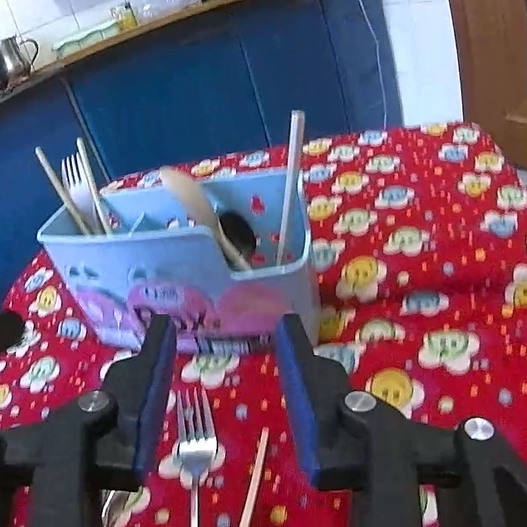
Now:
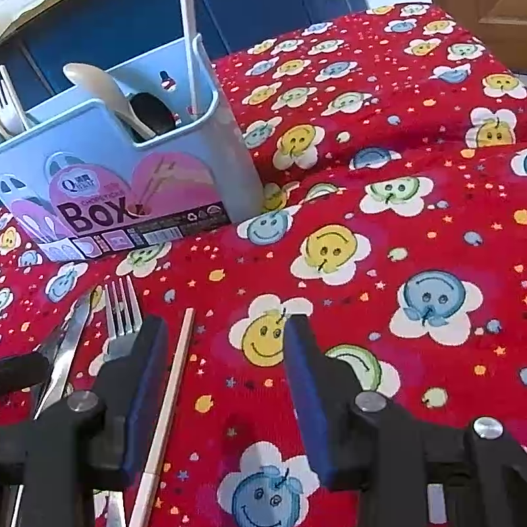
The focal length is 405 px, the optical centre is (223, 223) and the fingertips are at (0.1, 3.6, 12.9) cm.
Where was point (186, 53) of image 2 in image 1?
[284, 188]
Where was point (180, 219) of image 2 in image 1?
[251, 337]
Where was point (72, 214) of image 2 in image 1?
[146, 316]
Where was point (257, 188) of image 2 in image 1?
[317, 312]
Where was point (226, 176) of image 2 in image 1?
[304, 310]
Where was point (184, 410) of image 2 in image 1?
[261, 519]
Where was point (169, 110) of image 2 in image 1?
[253, 232]
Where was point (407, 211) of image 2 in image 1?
[456, 368]
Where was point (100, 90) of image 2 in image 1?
[194, 206]
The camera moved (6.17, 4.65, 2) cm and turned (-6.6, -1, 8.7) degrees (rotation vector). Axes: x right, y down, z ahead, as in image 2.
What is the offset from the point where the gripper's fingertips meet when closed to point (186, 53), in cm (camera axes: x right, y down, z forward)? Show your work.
Same point in image 1: (284, 188)
Lens distortion: significant, but it mostly cancels in the depth
Corrected for the turn = (284, 188) rotated by (6.6, 1, -8.7) degrees = (283, 131)
Shift in x = 283 − 186 = 97 px
Pixels from centre = 283 − 223 = 60 px
Depth = (focal length × move right − pixels from centre × move ahead) ÷ shift = (405 × 6.17 − 60 × 2) ÷ 97 = (2498.85 − 120) ÷ 97 = 2378.85 ÷ 97 = 24.5 cm
Right of the camera ≈ -2.4 cm
Down from the camera ≈ -11.1 cm
From the fingertips = (right, down, depth) − fingertips = (-2.4, -11.1, 24.5) − (0.1, 3.6, 12.9) = (-2.5, -14.7, 11.6) cm
Between the fingers? no
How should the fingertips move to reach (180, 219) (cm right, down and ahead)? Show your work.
Same point in image 1: (251, 337)
Lens distortion: small
Corrected for the turn = (251, 337) rotated by (6.6, 1, -8.7) degrees = (270, 282)
Shift in x = 270 − 180 = 90 px
Pixels from centre = 270 − 223 = 47 px
Depth = (focal length × move right − pixels from centre × move ahead) ÷ shift = (405 × 6.17 − 47 × 2) ÷ 90 = (2498.85 − 94) ÷ 90 = 2404.85 ÷ 90 = 26.7 cm
Right of the camera = (x − centre x) × depth ÷ focal length = (180 − 223) × 26.7 ÷ 405 = -2.8 cm
Down from the camera = (y − centre y) × depth ÷ focal length = (219 − 223) × 26.7 ÷ 405 = -0.3 cm
From the fingertips = (right, down, depth) − fingertips = (-2.8, -0.3, 26.7) − (0.1, 3.6, 12.9) = (-2.9, -3.9, 13.8) cm
Between the fingers? no
